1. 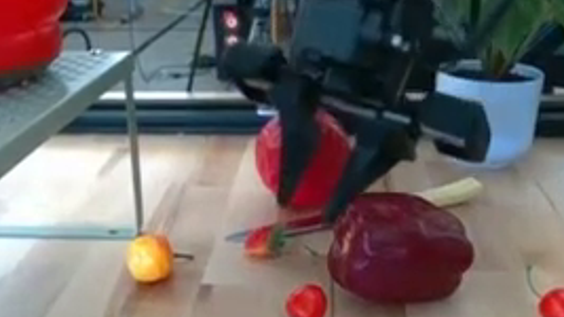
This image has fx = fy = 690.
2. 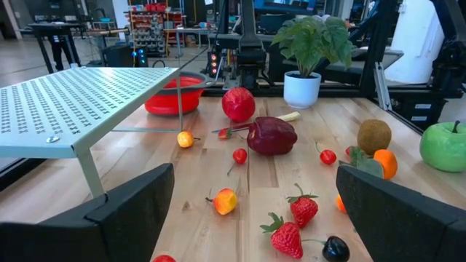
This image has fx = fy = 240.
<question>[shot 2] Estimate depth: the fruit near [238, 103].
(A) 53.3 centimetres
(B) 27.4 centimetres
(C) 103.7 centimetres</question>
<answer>(A) 53.3 centimetres</answer>
